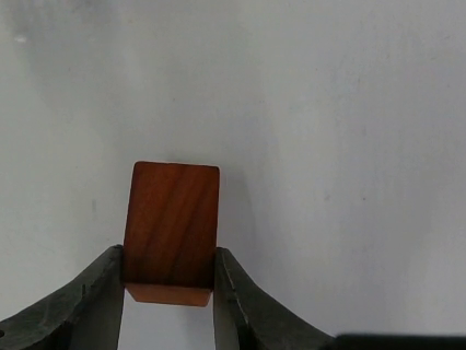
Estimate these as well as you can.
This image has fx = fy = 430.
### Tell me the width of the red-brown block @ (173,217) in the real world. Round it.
3 centimeters.

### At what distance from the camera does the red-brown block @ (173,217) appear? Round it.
14 centimeters.

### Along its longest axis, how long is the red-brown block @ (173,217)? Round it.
5 centimeters.

